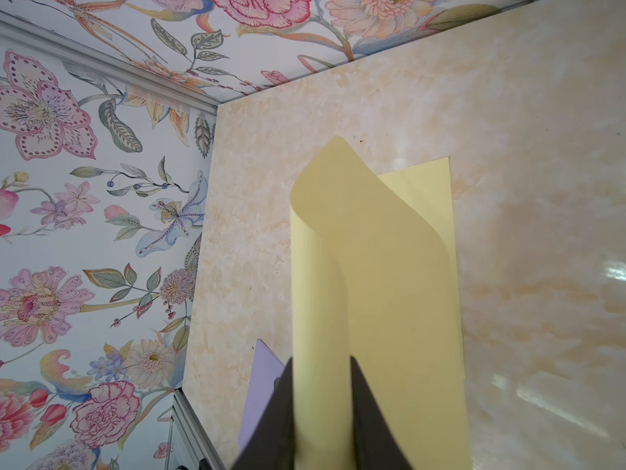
the surface at (153, 169) distance from the surface at (436, 154) ... 62.1 centimetres
the surface at (27, 423)/the surface at (458, 41) farther from lens ... the surface at (27, 423)
the surface at (383, 69) ↔ the surface at (444, 120) distance ... 10.9 centimetres
nearer the camera, the surface at (153, 169) or the surface at (383, 69) ... the surface at (383, 69)
the surface at (247, 68) z-depth ... 45.3 centimetres
